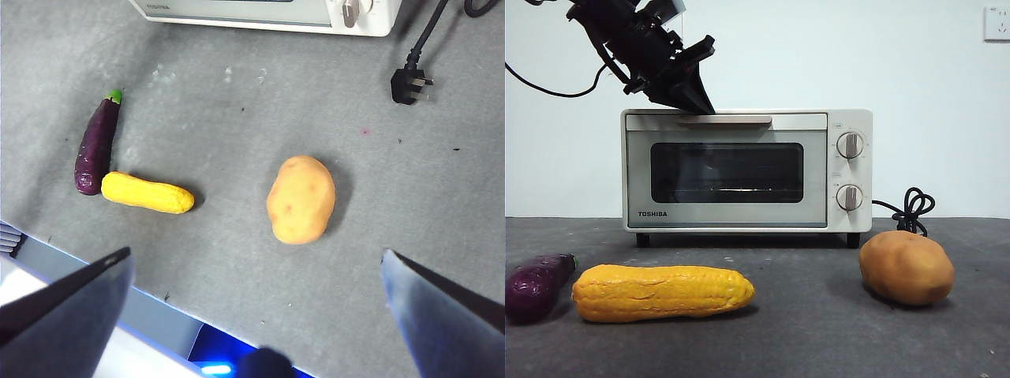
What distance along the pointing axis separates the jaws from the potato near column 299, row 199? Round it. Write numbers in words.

eight inches

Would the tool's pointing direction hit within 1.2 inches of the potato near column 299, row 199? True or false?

false

